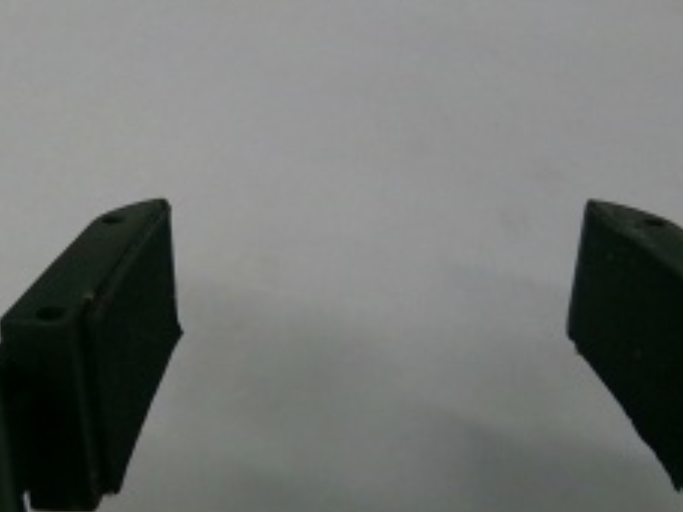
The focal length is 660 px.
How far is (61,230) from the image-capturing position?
6.00 inches

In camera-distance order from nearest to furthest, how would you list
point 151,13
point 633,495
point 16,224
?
point 633,495 < point 16,224 < point 151,13

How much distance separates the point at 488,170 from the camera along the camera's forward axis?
16.3 cm

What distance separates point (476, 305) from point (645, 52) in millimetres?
105

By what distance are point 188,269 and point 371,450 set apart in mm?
57

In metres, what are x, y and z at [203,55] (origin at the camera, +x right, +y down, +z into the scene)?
(-0.041, -0.060, 0.191)

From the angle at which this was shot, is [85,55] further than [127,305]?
Yes

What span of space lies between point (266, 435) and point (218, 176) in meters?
0.068

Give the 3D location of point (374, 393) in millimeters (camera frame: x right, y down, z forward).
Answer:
(6, 26, 129)

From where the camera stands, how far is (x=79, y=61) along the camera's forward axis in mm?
189

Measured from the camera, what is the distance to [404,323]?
0.138 meters

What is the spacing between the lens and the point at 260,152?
16.7cm

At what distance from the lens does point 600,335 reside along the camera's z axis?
9.3 centimetres

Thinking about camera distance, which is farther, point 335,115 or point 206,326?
point 335,115

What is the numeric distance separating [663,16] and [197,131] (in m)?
0.147

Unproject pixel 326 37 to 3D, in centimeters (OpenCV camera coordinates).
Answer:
(-0.5, -6.6, 19.6)

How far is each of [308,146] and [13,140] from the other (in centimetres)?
7.9

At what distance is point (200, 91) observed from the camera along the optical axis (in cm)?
18.1

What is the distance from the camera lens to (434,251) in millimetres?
149

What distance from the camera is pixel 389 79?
0.183 m

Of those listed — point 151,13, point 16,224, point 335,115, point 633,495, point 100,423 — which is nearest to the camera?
point 100,423

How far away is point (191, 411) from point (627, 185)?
4.49 inches
